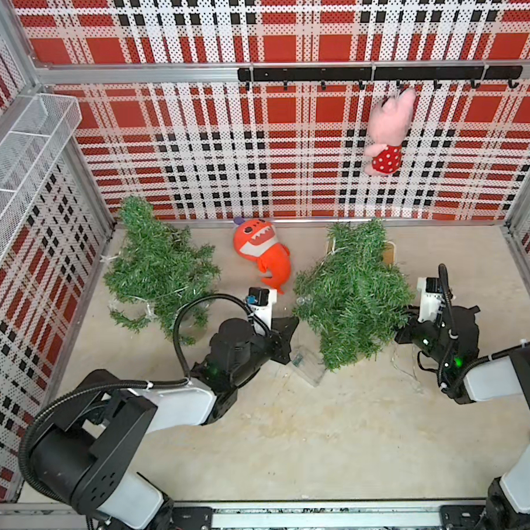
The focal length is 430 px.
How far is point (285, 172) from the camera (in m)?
1.172
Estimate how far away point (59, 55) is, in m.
0.898
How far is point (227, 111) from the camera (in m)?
1.017
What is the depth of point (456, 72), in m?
0.905
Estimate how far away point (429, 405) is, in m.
0.896
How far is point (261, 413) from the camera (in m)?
0.885
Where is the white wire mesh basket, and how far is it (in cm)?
(44, 126), 90.0 cm
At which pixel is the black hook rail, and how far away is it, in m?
(473, 73), 0.900 m
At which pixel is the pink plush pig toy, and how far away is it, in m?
(387, 131), 0.953 m
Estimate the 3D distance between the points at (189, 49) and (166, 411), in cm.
72.7
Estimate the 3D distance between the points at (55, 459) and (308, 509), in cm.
49.1
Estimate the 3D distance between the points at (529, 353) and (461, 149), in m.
0.717
